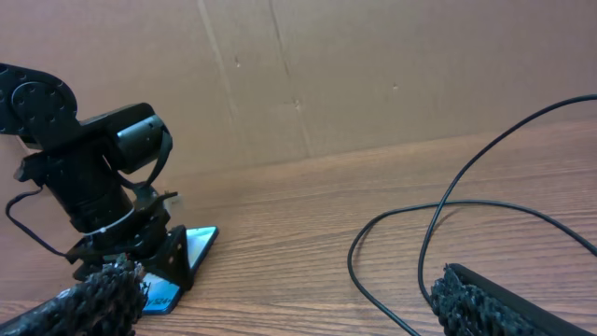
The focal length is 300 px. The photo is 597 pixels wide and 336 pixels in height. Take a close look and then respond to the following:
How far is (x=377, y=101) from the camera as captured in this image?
1.875ft

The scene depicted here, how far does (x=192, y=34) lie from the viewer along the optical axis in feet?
2.000

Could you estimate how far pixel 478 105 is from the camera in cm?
52.9

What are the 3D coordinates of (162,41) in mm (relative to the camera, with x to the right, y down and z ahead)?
(-280, -263, 632)

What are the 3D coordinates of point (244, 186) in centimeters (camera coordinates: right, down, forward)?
(-10.4, 4.0, 61.9)

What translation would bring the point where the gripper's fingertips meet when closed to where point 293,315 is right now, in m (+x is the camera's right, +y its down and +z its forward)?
(-0.002, 0.116, 0.212)

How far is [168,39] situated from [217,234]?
0.425 m

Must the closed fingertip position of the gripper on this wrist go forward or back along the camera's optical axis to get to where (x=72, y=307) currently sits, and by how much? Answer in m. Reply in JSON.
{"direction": "back", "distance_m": 0.031}

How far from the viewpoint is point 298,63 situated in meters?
0.581

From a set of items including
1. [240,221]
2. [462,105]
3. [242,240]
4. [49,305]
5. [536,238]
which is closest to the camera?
[49,305]

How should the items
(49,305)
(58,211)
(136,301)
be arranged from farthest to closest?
1. (58,211)
2. (136,301)
3. (49,305)

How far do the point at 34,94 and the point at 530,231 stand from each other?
49.4 cm

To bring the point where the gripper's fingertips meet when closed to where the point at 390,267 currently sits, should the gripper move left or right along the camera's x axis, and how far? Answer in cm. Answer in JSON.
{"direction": "right", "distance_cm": 10.3}

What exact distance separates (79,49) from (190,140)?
0.327 metres

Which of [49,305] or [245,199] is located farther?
[245,199]

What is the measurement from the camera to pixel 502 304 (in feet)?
0.224

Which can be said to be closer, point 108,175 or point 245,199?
point 108,175

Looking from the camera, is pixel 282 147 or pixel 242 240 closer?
pixel 242 240

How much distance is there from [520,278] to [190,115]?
2.124ft

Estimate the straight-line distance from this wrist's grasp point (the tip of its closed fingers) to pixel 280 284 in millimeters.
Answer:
275

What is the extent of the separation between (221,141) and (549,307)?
0.615m

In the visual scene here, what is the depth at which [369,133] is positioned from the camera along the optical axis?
60.1 cm

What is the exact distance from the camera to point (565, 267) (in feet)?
0.898

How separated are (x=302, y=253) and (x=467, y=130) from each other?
390mm

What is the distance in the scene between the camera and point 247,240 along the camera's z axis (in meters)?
0.446

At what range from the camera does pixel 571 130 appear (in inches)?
18.59

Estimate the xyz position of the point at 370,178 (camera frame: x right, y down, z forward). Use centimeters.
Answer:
(12.5, 2.0, 50.8)
